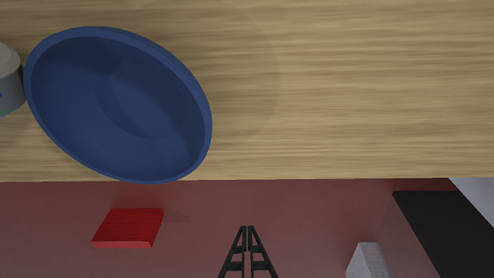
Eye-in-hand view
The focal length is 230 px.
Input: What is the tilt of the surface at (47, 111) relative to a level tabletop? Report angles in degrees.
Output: 83 deg
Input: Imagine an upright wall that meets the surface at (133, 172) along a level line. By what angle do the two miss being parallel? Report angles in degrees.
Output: 9 deg
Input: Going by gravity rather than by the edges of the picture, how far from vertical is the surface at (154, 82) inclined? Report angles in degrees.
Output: 90 deg
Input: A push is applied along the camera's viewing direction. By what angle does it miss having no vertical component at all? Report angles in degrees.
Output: 53 deg
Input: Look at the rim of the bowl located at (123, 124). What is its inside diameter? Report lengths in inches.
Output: 5 in
